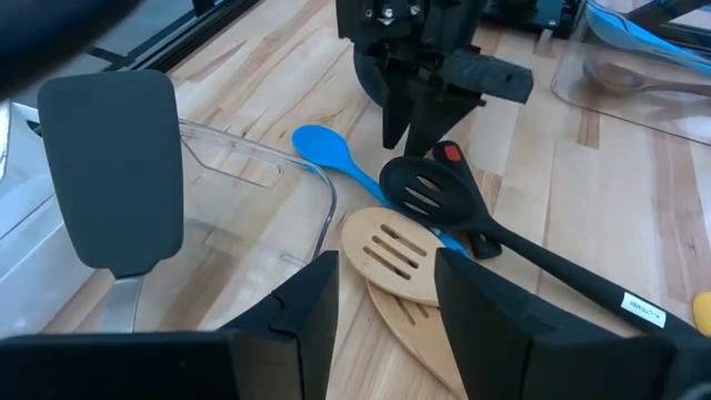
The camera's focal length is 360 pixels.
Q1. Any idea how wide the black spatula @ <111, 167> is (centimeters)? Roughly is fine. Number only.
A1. 7

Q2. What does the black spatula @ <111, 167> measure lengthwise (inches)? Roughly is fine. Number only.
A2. 6

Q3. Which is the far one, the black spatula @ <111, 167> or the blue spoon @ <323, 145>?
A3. blue spoon

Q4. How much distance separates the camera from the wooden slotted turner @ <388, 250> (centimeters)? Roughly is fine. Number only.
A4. 28

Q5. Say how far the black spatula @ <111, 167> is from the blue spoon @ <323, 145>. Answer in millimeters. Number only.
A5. 178

